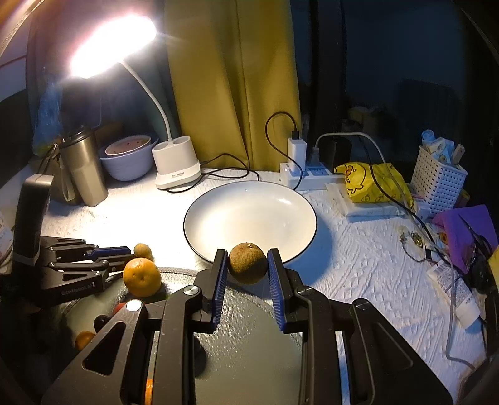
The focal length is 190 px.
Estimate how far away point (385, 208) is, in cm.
26.6
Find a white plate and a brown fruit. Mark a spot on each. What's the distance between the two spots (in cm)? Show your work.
White plate: at (199, 215), depth ≈ 27.9 cm
Brown fruit: at (248, 263), depth ≈ 10.7 cm
Offset across the image ≈ 7.3 cm
Depth offset = 27.9 − 10.7 = 17.2 cm
Straight-line distance = √(offset across the image² + depth offset²) = √(7.3² + 17.2²) = 18.7 cm
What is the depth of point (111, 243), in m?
0.248
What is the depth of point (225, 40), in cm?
24.8
